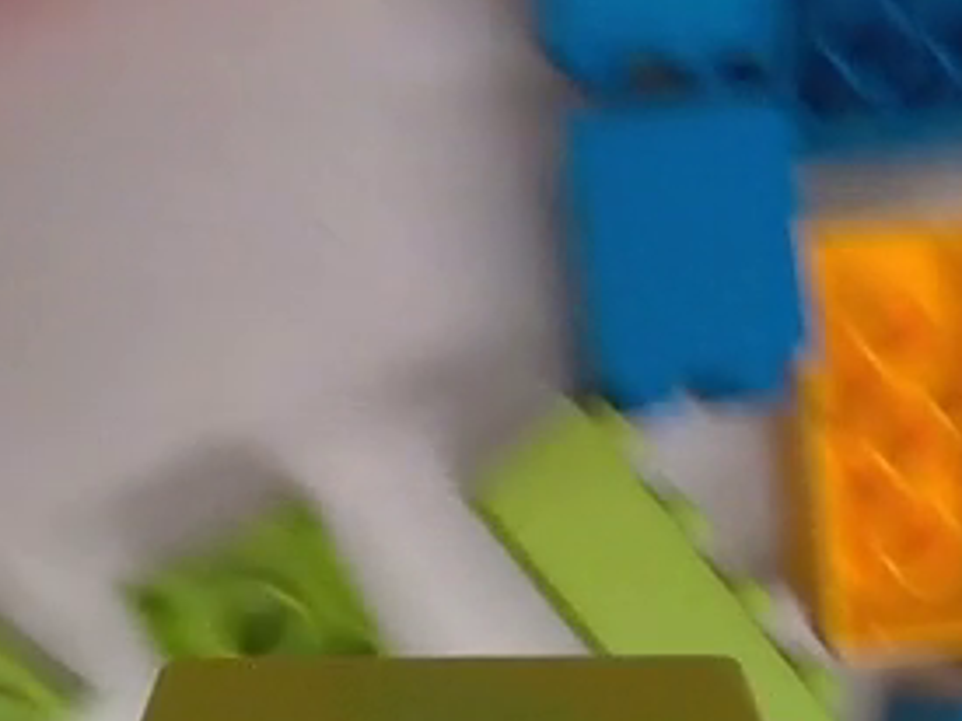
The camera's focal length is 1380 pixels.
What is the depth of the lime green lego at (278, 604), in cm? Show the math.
Real span ≈ 2.8 cm
Edge pixels: (173, 657), (345, 571)
Apparent span = √((345 − 173)² + (657 − 571)²) = 192 px
Distance = focal length × real span ÷ apparent span = 1380 × 2.8 ÷ 192 = 20.1 cm
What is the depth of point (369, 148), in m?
0.223
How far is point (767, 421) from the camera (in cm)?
22.7
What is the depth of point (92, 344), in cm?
22.1
